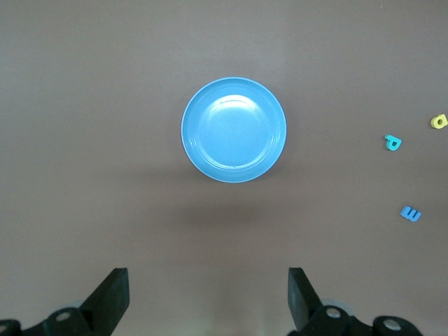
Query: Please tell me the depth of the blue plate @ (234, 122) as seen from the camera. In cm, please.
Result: 52 cm
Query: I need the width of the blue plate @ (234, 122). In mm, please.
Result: 197 mm
